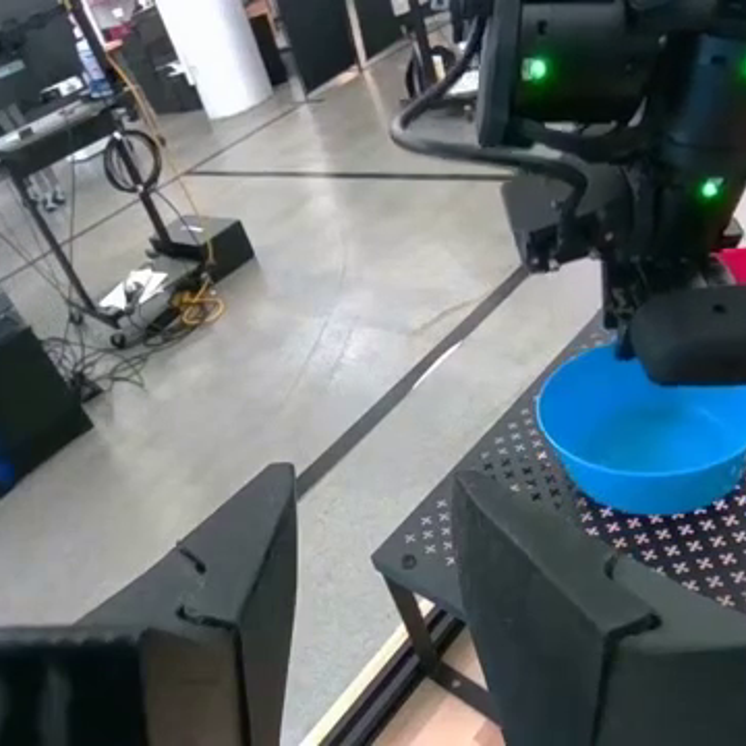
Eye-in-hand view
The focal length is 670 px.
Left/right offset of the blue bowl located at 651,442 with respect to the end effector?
About 0.186 m right.
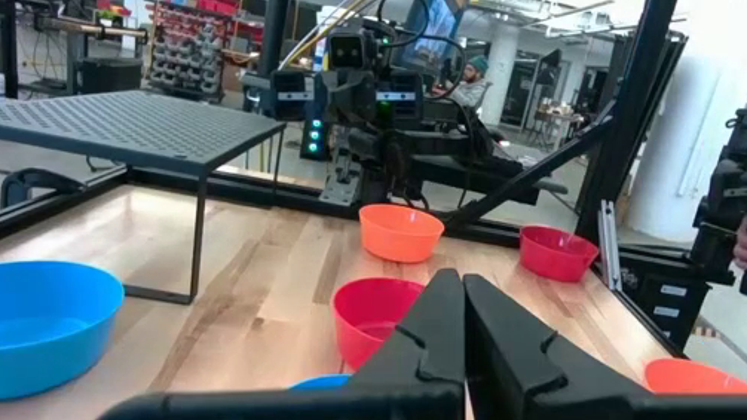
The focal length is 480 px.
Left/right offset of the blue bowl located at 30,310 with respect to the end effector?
About 0.300 m left.
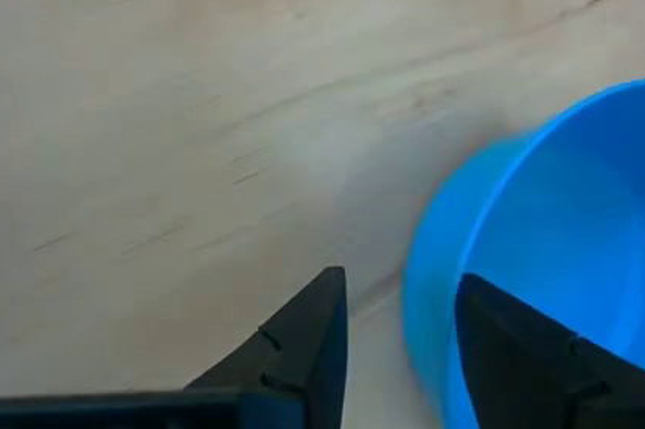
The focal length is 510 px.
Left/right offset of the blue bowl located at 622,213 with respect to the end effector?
About 0.076 m right.
